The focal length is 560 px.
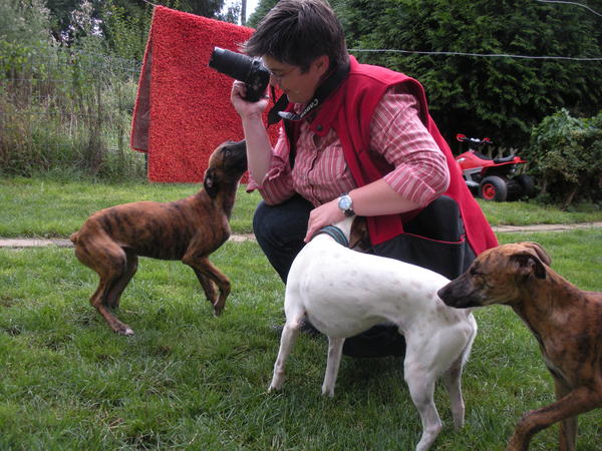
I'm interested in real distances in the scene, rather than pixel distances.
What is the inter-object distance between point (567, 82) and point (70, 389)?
39.7 ft

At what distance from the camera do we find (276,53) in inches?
98.0

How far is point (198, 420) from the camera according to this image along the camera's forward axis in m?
2.39

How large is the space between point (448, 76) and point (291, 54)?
32.4 ft

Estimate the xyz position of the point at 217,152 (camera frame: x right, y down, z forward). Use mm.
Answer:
(-548, -476, 3645)

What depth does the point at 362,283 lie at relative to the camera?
2.22 m

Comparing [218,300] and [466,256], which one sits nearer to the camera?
[466,256]

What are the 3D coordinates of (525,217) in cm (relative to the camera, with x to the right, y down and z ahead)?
(340, -11, 845)

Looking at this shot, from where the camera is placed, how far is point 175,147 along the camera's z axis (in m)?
7.30

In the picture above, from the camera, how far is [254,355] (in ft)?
10.3

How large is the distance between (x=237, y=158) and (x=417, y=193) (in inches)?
63.0

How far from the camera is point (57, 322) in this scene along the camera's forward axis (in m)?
3.31

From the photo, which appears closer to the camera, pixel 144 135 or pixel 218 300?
pixel 218 300

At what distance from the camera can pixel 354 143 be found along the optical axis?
253cm

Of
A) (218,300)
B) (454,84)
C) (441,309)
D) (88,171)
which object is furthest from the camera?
(454,84)

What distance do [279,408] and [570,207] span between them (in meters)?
9.03

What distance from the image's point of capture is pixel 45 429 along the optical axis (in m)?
2.21

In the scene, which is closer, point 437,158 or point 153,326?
point 437,158

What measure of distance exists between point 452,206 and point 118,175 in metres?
7.21

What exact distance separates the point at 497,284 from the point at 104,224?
7.80ft

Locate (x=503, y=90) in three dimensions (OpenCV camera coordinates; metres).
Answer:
(4.13, -2.76, 11.38)

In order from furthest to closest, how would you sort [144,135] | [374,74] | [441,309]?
[144,135] → [374,74] → [441,309]

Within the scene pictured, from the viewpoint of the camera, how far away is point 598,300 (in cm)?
209
